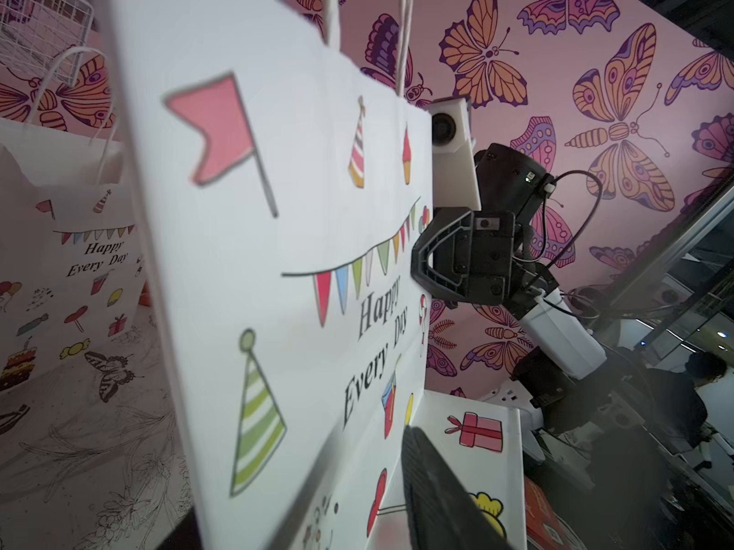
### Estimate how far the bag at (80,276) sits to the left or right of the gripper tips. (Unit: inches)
12.1 inches to the left, approximately.

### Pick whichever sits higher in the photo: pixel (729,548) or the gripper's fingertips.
In the photo, the gripper's fingertips appear higher than pixel (729,548).

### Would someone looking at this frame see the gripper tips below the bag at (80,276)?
Yes.

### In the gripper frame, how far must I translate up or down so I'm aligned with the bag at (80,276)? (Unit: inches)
It's 3.4 inches down.

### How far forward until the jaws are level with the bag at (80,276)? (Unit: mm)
I'd say 266 millimetres.

